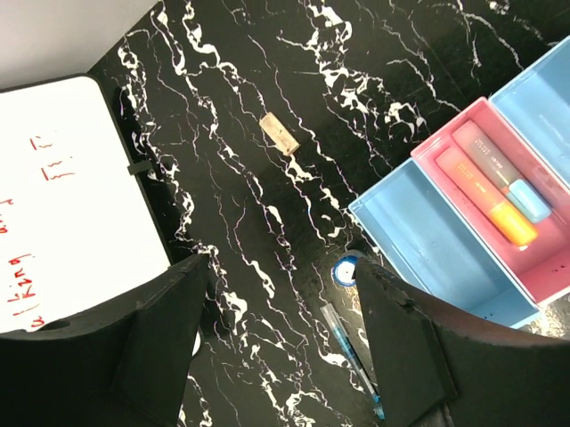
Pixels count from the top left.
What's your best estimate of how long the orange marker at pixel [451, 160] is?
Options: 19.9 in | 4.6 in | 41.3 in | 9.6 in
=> 4.6 in
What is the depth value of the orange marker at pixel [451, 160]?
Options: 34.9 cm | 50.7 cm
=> 34.9 cm
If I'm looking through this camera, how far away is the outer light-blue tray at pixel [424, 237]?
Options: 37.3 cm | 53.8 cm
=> 37.3 cm
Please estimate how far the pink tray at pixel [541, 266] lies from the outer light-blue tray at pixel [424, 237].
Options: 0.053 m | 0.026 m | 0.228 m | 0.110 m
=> 0.110 m
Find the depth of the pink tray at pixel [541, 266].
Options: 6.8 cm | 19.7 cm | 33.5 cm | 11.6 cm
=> 33.5 cm
